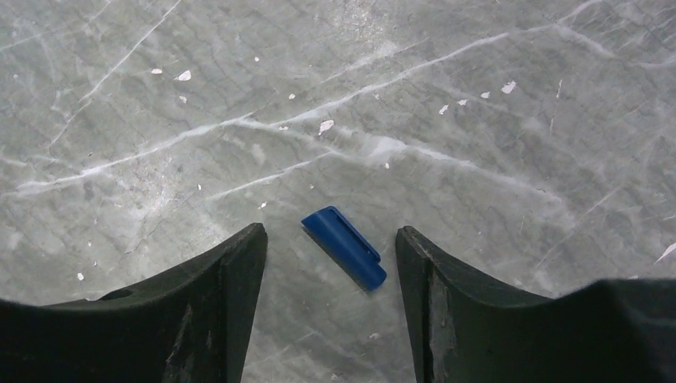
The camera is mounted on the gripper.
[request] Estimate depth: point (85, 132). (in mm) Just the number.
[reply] 155
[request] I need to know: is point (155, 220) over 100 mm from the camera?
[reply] yes
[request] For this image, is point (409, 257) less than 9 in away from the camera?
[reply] yes
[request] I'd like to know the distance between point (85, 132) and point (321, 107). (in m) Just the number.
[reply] 0.108
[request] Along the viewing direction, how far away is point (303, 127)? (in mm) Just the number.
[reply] 154
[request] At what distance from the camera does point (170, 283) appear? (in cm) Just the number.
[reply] 8.8
